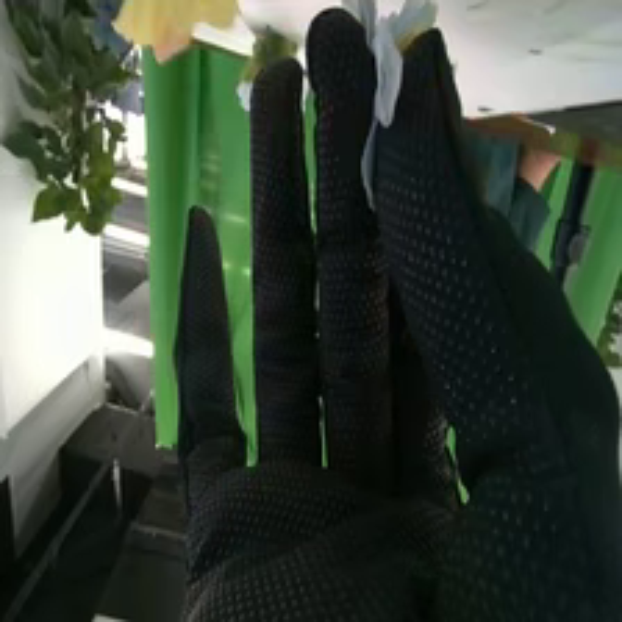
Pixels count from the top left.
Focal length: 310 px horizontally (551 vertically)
the depth at the spot at [515, 26]?
(1) 0.1 m
(2) 0.4 m
(3) 0.2 m
Answer: (1)
Does the spot at [59, 265] lie beyond 4 m of the camera?
(1) Yes
(2) No
Answer: (2)
What's the camera depth reading for the spot at [154, 95]?
(1) 1.2 m
(2) 0.7 m
Answer: (1)
If you measured from the camera, would the spot at [148, 76] or the spot at [143, 404] be closer?
(1) the spot at [148, 76]
(2) the spot at [143, 404]
Answer: (1)
Camera distance of the spot at [43, 131]?
(1) 2.2 m
(2) 17.6 m
(3) 8.8 m
(4) 4.4 m
Answer: (1)
